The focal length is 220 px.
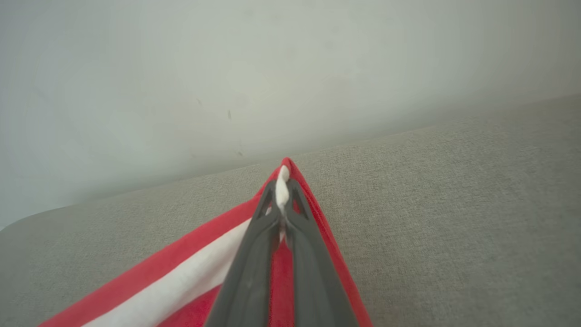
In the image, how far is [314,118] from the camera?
14.39 inches

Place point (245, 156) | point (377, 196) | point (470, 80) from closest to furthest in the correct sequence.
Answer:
point (377, 196) → point (470, 80) → point (245, 156)

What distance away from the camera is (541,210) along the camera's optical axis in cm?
13.3

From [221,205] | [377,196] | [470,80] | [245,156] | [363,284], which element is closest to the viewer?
[363,284]

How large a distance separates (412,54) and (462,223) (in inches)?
9.62

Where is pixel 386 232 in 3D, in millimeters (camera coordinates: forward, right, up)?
(158, 68, -37)

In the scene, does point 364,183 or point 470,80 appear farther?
point 470,80

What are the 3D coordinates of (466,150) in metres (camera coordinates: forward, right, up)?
(0.181, 0.145, 0.025)

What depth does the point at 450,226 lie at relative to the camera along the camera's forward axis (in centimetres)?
14.6

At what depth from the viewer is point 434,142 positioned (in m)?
0.198

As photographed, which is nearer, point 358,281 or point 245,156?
point 358,281

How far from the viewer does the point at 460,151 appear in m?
0.182

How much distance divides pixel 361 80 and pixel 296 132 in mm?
130

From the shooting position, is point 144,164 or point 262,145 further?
point 144,164

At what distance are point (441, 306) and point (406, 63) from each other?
0.296 meters

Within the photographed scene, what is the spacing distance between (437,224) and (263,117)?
0.965ft

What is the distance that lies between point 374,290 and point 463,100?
342 mm

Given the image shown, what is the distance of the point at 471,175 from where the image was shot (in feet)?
0.539

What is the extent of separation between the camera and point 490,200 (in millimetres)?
148

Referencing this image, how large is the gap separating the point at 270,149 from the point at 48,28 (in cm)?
34.6

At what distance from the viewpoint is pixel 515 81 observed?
0.998ft

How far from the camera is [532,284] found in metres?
0.113

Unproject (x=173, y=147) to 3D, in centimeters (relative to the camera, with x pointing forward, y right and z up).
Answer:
(41.9, -22.3, 6.3)
